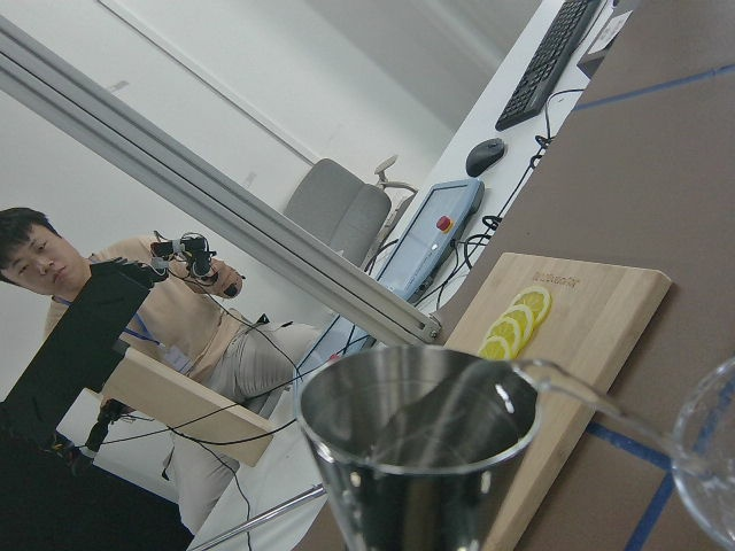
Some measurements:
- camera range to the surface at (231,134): 2.5 metres
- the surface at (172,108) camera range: 2.4 metres
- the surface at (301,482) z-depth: 1.0 metres
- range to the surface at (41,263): 1.3 metres
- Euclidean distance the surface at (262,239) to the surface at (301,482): 0.6 metres
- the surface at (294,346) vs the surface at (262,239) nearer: the surface at (262,239)
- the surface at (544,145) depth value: 0.8 metres
